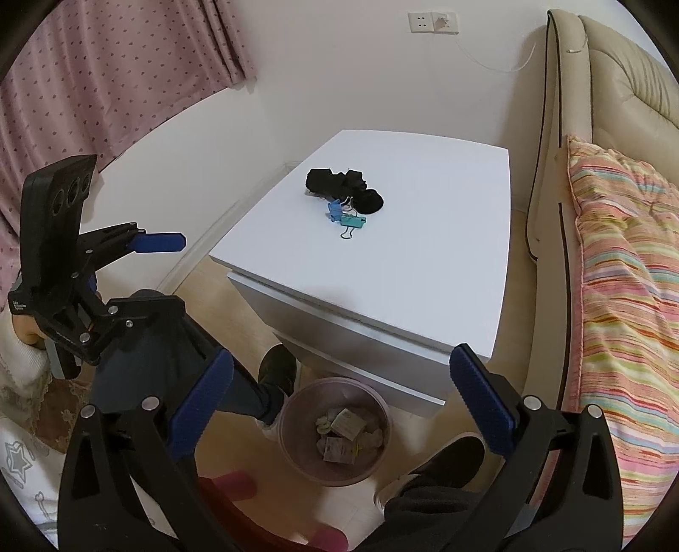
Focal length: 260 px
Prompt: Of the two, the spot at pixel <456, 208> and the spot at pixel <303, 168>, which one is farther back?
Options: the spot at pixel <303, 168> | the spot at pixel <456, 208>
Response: the spot at pixel <303, 168>

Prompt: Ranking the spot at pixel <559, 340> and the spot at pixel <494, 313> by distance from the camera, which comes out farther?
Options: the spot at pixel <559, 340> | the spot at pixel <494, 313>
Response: the spot at pixel <559, 340>

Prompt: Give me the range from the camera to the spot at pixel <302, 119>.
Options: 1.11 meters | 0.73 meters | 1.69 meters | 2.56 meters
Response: 1.11 meters

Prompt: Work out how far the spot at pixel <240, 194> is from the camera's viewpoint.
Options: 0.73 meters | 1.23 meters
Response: 1.23 meters

